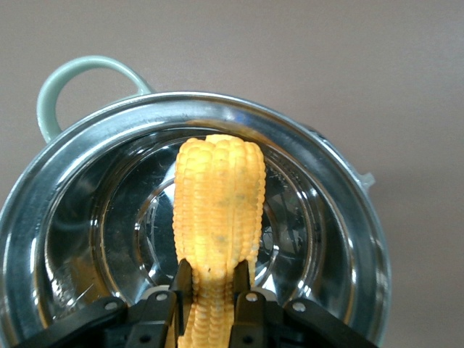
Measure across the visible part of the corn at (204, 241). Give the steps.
Actual size ≈ 4.9 cm
Edge pixels: (175, 240), (258, 243)
Size in the image = √((258 - 175)² + (243 - 240)²) = 83 px
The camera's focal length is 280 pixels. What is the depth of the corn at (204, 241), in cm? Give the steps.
Distance from the camera = focal length · actual size / size in the image = 280 · 4.9 / 83 = 16.5 cm
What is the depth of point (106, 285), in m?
0.232
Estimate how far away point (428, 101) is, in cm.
28.1
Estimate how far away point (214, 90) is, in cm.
28.6
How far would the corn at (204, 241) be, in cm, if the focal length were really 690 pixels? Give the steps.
Distance from the camera = focal length · actual size / size in the image = 690 · 4.9 / 83 = 40.7 cm
